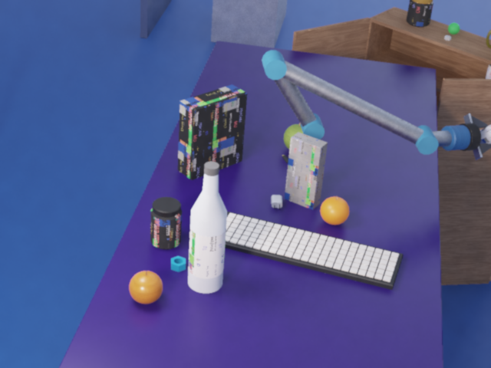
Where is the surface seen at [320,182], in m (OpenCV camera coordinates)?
(0.185, -0.005, 2.298)

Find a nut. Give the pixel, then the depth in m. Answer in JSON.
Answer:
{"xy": [178, 264], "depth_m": 2.067}

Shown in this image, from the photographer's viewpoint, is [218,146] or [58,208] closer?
[218,146]

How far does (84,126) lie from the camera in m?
4.144

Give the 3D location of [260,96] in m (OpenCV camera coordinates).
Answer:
(0.045, -0.265, 2.828)

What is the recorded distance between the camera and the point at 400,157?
257.3 cm

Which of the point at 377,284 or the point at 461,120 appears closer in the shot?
the point at 377,284

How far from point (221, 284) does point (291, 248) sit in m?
0.207

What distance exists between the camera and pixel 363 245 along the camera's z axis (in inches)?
85.65

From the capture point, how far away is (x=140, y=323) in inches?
75.43

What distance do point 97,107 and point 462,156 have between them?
6.220ft

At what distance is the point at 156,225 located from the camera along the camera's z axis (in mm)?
2104

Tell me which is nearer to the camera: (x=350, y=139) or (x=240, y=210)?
(x=240, y=210)

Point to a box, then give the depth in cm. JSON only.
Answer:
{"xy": [305, 170], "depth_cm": 227.8}

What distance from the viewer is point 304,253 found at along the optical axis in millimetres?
2134

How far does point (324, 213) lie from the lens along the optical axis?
2243mm

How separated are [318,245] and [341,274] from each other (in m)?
0.106

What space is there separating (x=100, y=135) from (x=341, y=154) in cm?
177.0

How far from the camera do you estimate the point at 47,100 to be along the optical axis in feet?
14.183
